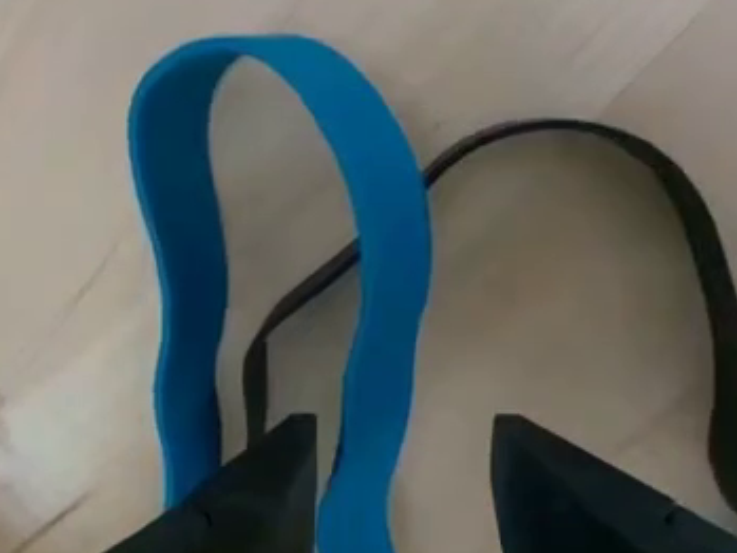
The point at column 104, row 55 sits 0.12 meters from the camera.
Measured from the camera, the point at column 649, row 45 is 0.11 meters away.
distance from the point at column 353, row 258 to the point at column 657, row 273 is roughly 0.05 meters
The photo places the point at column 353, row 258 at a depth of 0.12 meters.
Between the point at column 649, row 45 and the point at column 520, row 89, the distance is 0.02 meters.
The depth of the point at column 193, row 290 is 0.12 meters.
